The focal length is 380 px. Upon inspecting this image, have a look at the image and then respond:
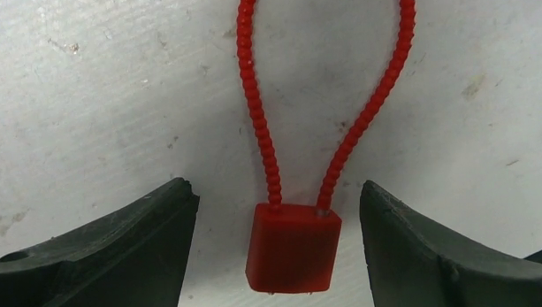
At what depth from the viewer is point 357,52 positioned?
0.142 metres

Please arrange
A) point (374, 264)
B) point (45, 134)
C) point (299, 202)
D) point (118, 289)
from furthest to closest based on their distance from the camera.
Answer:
point (299, 202) > point (45, 134) > point (374, 264) > point (118, 289)

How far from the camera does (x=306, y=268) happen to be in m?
0.151

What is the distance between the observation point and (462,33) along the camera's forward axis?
0.143 metres

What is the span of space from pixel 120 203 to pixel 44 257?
80 millimetres

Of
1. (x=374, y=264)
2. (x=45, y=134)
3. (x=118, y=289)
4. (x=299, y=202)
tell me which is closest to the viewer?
(x=118, y=289)

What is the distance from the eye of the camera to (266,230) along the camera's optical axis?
0.145 m

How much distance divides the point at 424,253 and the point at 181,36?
10.4 centimetres

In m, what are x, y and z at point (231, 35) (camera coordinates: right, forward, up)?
(-0.014, 0.135, 0.042)

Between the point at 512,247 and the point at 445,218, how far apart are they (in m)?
0.044

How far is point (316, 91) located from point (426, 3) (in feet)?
0.171

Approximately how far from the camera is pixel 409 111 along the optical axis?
0.153 meters

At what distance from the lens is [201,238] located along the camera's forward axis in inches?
6.42

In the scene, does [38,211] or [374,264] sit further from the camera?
[38,211]

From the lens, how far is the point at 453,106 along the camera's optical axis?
0.154 m

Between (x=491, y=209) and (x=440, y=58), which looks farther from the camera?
(x=491, y=209)

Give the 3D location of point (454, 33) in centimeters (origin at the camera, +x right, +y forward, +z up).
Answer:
(7.1, 14.3, 4.6)

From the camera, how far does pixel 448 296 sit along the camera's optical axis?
0.205ft

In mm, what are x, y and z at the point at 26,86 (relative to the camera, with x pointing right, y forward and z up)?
(-84, 134, 23)

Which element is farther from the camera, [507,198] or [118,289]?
[507,198]

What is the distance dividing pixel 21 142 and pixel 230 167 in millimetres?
76

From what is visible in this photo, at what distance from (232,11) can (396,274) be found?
0.098 meters

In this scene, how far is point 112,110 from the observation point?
14.0cm
